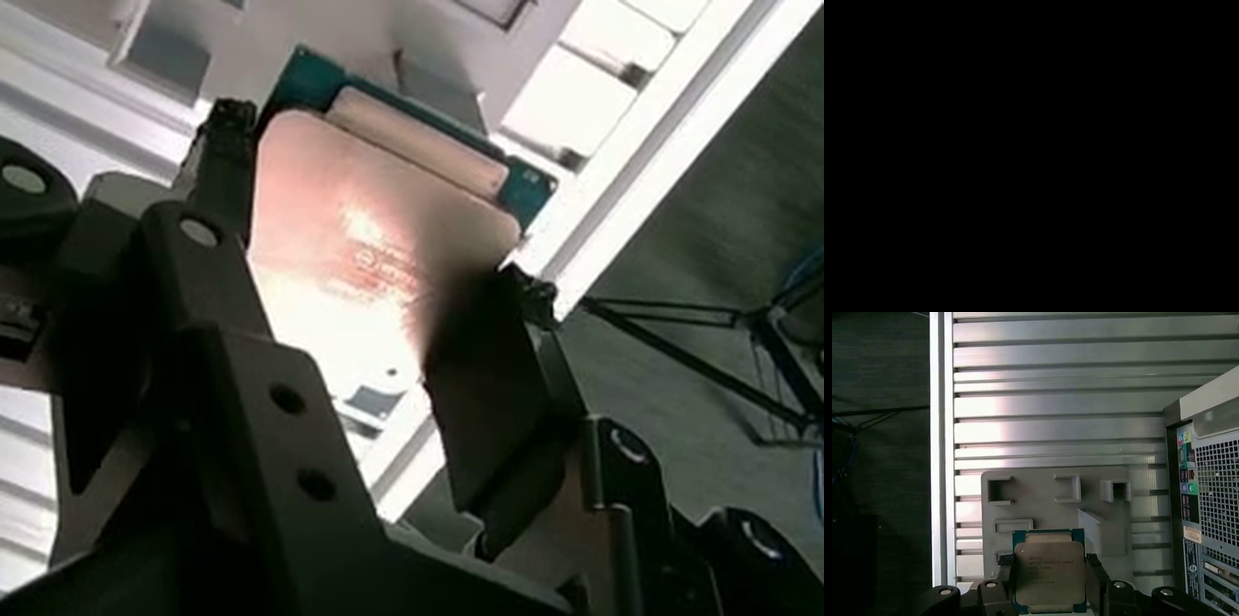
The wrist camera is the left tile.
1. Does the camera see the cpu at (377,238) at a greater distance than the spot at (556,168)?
No.
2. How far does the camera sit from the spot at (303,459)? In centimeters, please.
~7.9 cm.
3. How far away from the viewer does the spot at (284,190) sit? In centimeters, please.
~14.2 cm.
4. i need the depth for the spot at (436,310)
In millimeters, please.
~156 mm.
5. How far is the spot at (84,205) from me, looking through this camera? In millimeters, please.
~108 mm.
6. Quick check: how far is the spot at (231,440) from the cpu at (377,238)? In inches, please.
~2.9 in.
